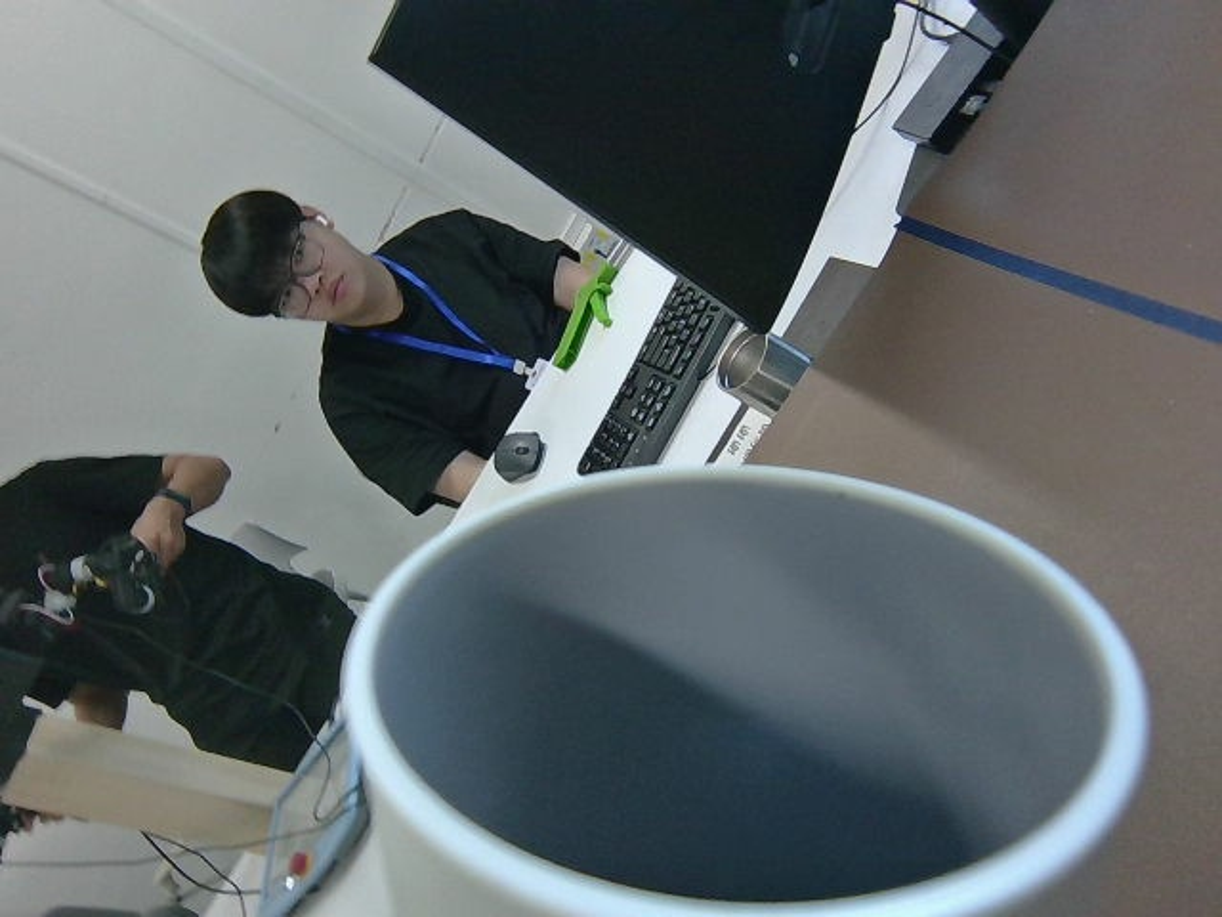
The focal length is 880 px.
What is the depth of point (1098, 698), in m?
0.101
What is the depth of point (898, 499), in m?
0.129
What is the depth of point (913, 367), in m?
0.545
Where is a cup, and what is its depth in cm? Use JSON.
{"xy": [646, 692], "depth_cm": 15.0}
